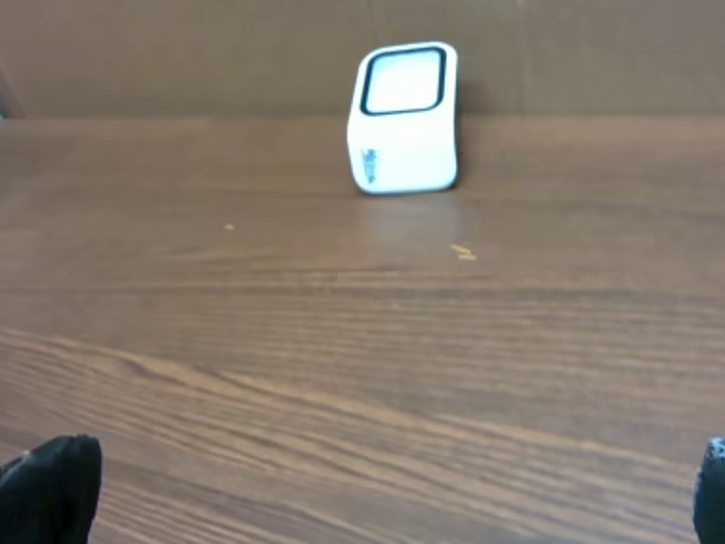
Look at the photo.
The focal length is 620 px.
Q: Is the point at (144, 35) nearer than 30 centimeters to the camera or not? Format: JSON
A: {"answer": false}
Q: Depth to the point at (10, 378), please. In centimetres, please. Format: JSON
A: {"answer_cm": 43.7}
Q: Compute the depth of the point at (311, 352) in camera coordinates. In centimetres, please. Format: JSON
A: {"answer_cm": 39.4}
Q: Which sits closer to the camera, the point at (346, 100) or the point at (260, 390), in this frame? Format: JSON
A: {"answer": "point at (260, 390)"}
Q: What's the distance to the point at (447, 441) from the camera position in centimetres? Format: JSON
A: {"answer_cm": 32.0}
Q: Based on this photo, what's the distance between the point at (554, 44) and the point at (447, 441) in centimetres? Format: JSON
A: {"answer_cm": 40.5}
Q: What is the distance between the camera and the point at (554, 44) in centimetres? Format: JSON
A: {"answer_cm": 55.8}
